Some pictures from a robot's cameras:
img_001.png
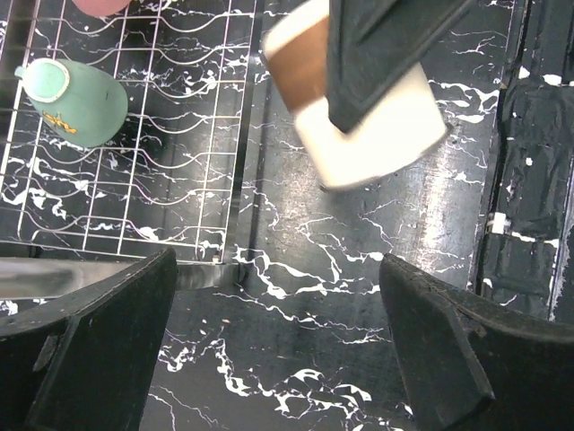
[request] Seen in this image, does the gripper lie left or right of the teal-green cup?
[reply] right
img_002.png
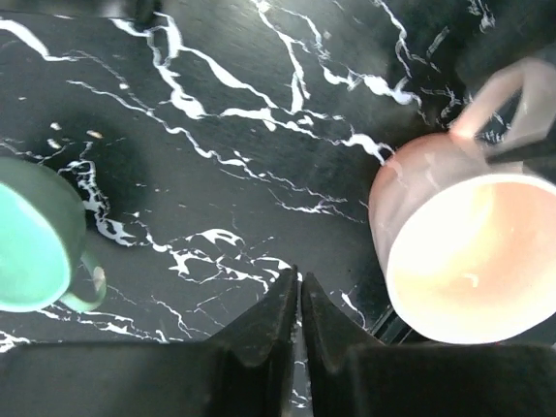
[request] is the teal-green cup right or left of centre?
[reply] left
